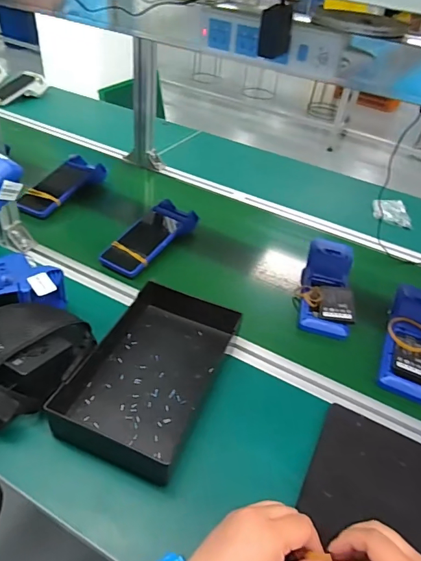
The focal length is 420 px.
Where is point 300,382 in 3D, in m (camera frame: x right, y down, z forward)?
(0.130, 0.146, 0.598)

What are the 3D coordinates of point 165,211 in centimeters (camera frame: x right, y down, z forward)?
(-9.2, -13.8, 83.9)

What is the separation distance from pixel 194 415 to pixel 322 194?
31.83 inches

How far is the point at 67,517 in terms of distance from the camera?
1.433 feet

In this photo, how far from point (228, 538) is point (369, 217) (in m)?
0.845

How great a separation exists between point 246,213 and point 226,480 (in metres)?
0.758

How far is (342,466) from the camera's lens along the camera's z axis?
1.627 feet

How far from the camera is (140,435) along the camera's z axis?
507 millimetres

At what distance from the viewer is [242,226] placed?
1.103m

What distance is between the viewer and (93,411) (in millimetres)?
521

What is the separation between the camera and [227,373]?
1.936 feet

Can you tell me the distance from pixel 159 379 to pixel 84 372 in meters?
0.103

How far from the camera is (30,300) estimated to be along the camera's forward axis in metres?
0.600

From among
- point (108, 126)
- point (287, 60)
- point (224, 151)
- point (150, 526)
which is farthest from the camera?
point (108, 126)

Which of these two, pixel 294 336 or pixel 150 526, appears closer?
pixel 150 526

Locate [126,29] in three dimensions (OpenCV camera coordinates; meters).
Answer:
(-0.167, -0.497, 0.820)

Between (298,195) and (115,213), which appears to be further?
(298,195)

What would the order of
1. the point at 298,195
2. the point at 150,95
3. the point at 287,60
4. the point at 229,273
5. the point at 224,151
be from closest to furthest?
the point at 287,60
the point at 229,273
the point at 150,95
the point at 298,195
the point at 224,151

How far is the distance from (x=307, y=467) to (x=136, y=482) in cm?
20.3

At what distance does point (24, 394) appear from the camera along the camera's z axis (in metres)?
0.502

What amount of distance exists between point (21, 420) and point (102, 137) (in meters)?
1.236

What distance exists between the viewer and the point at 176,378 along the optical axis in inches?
22.61

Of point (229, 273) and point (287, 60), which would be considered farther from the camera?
point (229, 273)
